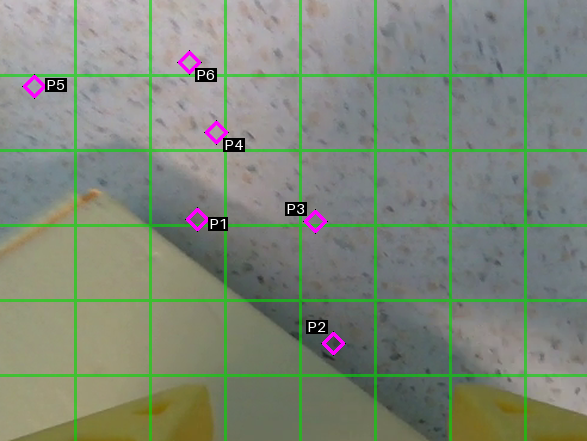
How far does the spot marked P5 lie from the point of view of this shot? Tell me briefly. Roughly 193 mm from the viewpoint.
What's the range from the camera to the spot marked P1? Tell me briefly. About 161 mm.
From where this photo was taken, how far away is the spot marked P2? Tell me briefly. About 140 mm.
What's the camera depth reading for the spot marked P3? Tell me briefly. About 143 mm.
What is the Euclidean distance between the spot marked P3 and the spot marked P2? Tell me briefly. roughly 37 mm
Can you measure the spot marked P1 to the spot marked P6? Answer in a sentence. It's about 53 mm.
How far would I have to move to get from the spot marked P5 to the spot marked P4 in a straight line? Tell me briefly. Roughly 89 mm.
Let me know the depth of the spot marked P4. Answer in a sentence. The camera is 157 mm from the spot marked P4.
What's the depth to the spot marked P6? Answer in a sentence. It's about 162 mm away.
